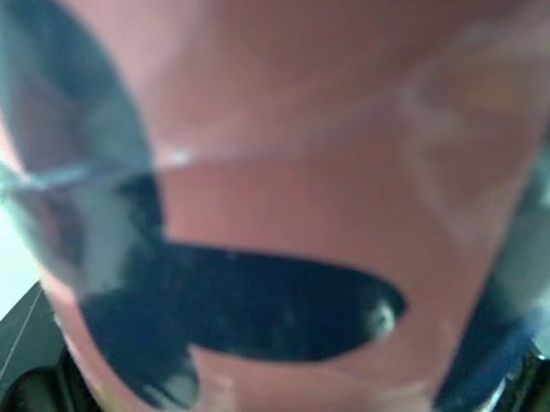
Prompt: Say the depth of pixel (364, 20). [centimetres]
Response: around 3.9 centimetres

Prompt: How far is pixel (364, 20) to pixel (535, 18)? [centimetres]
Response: around 1.7 centimetres

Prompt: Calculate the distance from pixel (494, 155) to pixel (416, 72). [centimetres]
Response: around 1.4 centimetres

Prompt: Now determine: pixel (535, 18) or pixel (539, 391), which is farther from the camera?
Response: pixel (539, 391)

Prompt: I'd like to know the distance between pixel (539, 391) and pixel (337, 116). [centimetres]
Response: around 5.1 centimetres

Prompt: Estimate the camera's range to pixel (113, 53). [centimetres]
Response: around 4.2 centimetres

